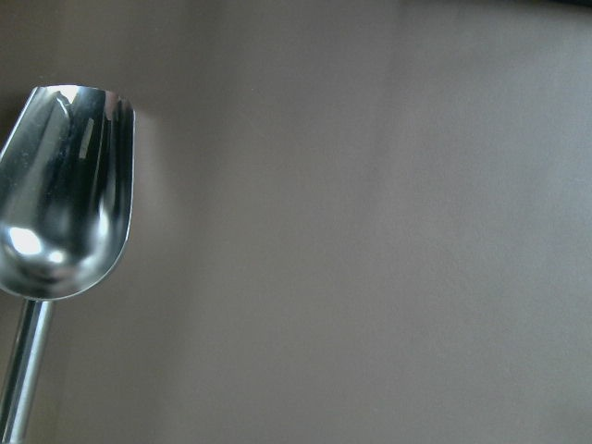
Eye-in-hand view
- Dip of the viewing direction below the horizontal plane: 85 deg
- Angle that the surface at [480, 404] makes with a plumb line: 90 deg
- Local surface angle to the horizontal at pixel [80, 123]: 12 deg
